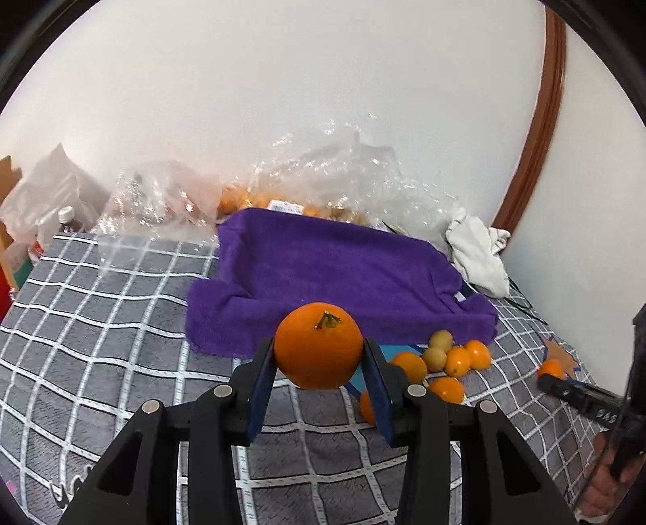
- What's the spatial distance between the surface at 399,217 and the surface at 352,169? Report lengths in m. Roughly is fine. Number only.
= 0.14
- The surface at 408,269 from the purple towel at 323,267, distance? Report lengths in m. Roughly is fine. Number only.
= 0.16
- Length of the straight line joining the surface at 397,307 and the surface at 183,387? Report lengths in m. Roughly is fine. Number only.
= 0.25
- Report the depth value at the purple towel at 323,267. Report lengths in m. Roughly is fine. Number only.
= 0.33
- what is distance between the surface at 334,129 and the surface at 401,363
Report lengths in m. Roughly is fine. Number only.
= 0.43
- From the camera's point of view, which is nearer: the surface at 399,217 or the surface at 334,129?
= surface at 334,129
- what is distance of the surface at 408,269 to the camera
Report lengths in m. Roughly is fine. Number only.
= 0.39
